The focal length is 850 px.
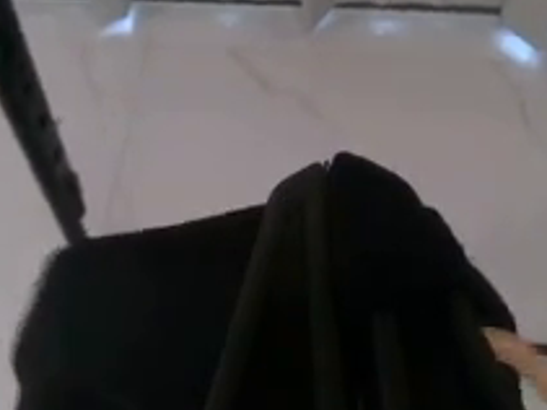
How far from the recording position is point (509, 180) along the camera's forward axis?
145.6cm

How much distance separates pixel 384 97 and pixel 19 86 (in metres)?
0.955

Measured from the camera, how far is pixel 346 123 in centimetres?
152.7

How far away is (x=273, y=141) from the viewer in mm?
1509

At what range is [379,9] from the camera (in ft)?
5.474

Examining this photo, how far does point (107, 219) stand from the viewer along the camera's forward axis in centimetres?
142.3

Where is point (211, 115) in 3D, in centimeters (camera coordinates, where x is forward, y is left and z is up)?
(154.4, 11.2, 16.2)

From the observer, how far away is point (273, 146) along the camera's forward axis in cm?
150.2

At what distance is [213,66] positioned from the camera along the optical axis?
1.603m

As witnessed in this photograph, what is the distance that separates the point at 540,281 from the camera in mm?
1352

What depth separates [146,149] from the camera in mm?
1505

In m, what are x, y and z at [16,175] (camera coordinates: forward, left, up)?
(1.483, 0.451, 0.052)

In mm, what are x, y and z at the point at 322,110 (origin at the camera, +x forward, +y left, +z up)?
(1542, -91, 171)
